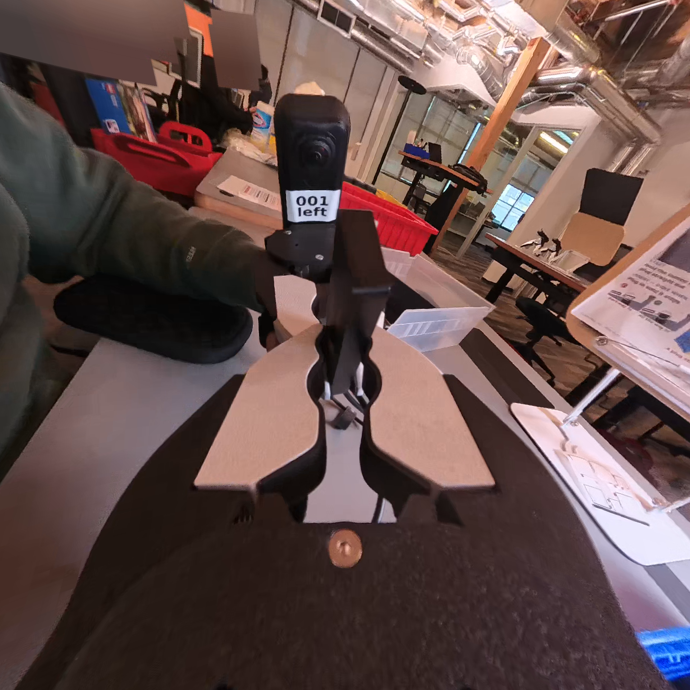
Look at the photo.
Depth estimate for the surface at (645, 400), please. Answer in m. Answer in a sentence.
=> The camera is separated from the surface at (645, 400) by 1.33 metres.
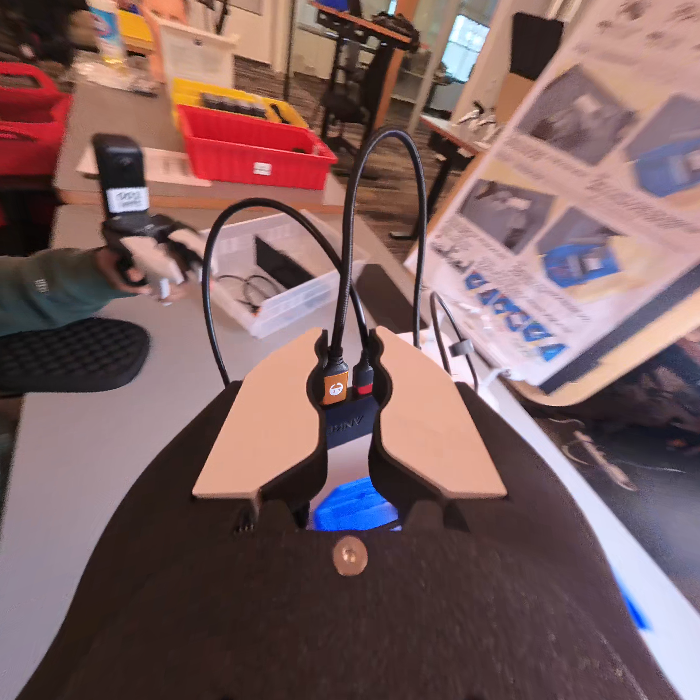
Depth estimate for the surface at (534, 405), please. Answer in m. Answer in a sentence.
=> The camera is separated from the surface at (534, 405) by 1.70 metres.
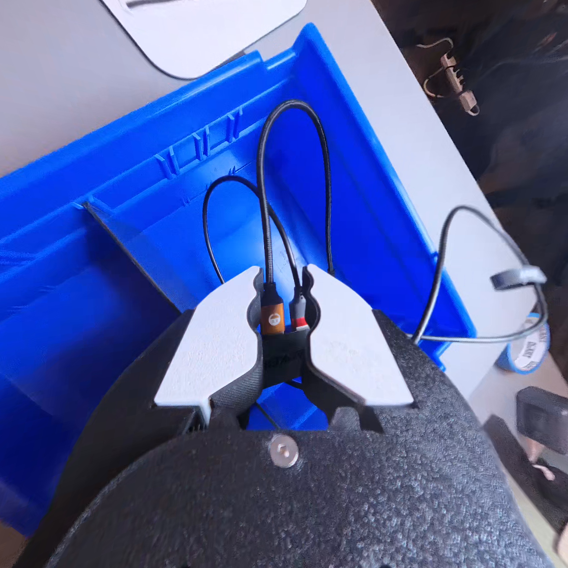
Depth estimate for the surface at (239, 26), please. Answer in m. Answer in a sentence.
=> The camera is separated from the surface at (239, 26) by 0.20 metres.
